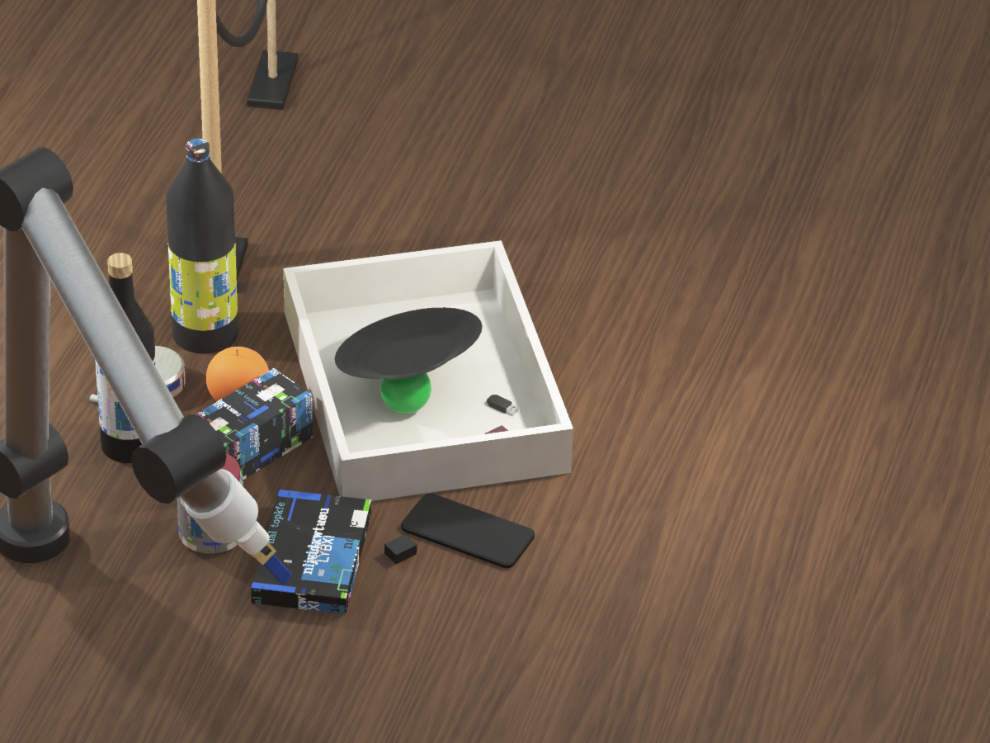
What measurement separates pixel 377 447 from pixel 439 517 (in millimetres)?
161

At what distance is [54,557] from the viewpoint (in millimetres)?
4544

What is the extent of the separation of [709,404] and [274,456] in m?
0.581

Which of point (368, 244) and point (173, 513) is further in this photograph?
point (368, 244)

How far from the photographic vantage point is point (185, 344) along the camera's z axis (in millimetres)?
4857

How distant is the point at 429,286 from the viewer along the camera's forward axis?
4.944 m

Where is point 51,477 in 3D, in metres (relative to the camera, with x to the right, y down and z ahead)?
(-0.567, 0.136, 4.660)

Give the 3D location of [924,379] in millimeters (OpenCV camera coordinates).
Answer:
(571, 10, 4845)

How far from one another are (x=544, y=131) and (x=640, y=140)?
0.140 m

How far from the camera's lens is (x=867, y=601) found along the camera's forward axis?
177.61 inches

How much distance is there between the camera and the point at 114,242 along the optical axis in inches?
198.44

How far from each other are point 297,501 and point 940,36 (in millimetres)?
1431

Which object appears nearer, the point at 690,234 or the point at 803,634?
the point at 803,634

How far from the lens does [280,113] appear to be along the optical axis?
5.282 meters

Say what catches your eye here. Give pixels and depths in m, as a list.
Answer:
- plate [408, 343]: 4.785 m
- bottle [202, 254]: 4.751 m

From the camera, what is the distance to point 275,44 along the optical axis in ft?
17.362

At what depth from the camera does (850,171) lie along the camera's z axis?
17.063 feet
